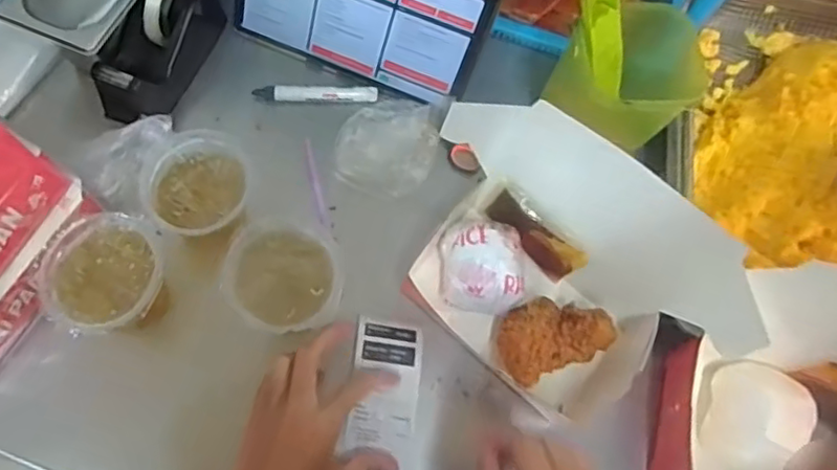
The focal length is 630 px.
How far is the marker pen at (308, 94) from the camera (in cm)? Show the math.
Opposite edges: (253, 94), (378, 94)
Actual size parallel to the image plane ≈ 12.8 cm
Apparent size = 378 - 253 = 125 px
Distance = focal length × actual size / apparent size = 630 × 12.8 / 125 = 64.5 cm
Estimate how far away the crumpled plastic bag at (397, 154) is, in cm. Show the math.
Opposite edges: (333, 150), (442, 150)
Actual size parallel to the image plane ≈ 10.6 cm
Apparent size = 442 - 333 = 109 px
Distance = focal length × actual size / apparent size = 630 × 10.6 / 109 = 61.3 cm
